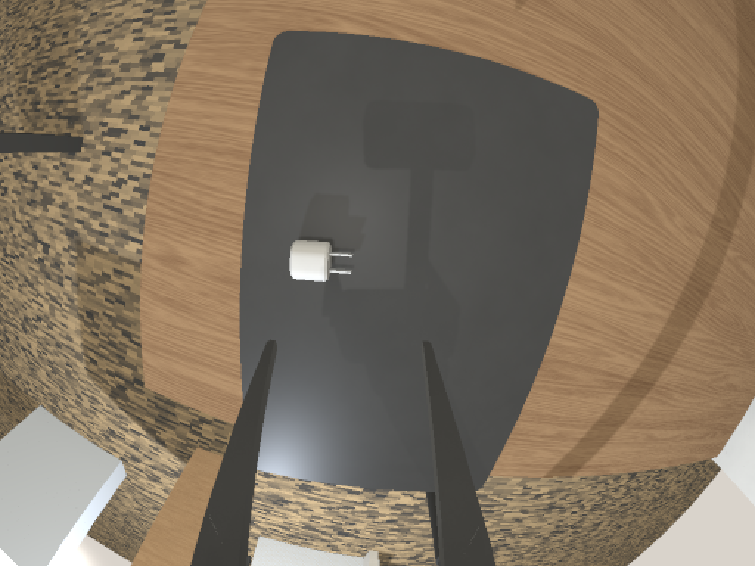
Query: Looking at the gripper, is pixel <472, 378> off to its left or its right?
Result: right
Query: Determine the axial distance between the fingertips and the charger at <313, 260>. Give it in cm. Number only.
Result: 9.3
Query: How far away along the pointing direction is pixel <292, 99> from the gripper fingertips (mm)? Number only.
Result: 170
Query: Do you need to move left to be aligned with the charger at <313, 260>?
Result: yes
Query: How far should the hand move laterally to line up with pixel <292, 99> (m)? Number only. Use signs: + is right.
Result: -0.049
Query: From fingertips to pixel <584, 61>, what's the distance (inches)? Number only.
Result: 11.9
